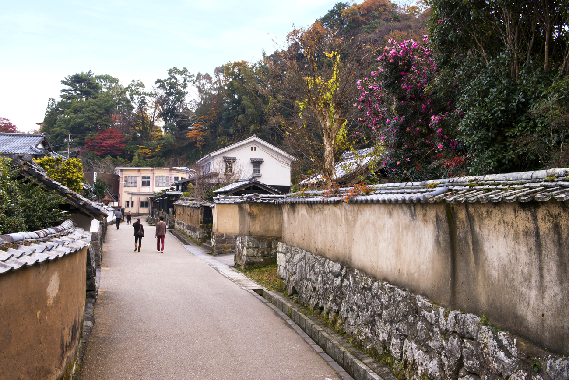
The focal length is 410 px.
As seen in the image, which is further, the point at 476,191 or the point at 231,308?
the point at 231,308

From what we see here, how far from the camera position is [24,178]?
9.98 m

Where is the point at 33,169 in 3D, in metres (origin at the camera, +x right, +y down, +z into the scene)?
(-6.24, -0.51, 10.26)

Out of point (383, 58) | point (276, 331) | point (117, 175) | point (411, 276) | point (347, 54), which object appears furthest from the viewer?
point (117, 175)

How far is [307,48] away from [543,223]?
10722 mm

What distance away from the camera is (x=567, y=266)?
3248 millimetres

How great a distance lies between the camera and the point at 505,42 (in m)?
10.3

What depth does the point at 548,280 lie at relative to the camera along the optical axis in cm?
346

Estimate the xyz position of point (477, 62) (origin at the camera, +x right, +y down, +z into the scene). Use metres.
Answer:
(5.04, -3.32, 10.77)

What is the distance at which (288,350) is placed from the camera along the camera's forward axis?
7.62m

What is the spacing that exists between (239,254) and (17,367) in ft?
46.4

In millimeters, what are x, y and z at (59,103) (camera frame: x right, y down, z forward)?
(-37127, -14352, 68125)

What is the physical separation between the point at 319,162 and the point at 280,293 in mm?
4102

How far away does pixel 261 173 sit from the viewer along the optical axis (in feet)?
150

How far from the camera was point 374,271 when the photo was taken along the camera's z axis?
6.84 metres

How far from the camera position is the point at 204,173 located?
40594 millimetres

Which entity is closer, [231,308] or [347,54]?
[231,308]

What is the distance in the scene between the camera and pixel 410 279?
5727 millimetres

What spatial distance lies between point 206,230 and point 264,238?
34.7ft

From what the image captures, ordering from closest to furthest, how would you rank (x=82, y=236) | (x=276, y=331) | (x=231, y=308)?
1. (x=82, y=236)
2. (x=276, y=331)
3. (x=231, y=308)

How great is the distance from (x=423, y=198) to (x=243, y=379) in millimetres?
3766

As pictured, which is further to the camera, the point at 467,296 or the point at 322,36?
the point at 322,36

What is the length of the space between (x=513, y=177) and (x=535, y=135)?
5754mm
